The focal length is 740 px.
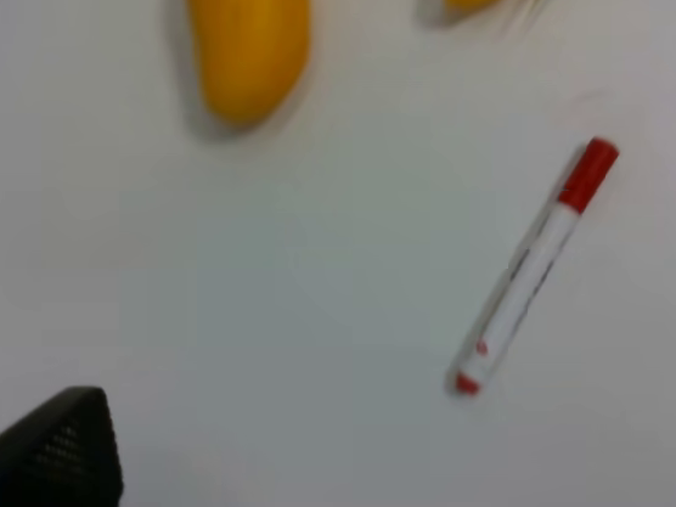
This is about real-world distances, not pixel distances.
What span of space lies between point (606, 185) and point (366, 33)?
0.490ft

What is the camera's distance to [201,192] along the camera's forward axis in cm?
41.0

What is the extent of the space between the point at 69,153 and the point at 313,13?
0.159m

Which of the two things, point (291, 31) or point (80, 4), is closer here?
point (291, 31)

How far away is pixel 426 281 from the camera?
0.380m

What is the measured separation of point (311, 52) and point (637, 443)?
0.259 meters

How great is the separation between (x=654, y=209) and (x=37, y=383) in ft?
1.111

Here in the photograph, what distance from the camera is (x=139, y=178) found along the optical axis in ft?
1.371

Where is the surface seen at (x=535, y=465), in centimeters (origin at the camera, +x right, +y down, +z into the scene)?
(9.6, 10.2, 36.0)

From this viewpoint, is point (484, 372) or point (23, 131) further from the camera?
point (23, 131)

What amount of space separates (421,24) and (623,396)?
0.707 feet

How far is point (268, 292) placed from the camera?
396 millimetres

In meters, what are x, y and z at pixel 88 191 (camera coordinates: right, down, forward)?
(-0.141, -0.035, 0.423)

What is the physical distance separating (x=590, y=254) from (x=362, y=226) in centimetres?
11.5

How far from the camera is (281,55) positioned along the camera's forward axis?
361 millimetres

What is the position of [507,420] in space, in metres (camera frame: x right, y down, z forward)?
(0.083, 0.082, 0.364)

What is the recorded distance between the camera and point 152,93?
1.384 feet

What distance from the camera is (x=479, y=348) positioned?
36.4cm

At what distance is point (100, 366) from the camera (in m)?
0.410

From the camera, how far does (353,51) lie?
40.1 centimetres
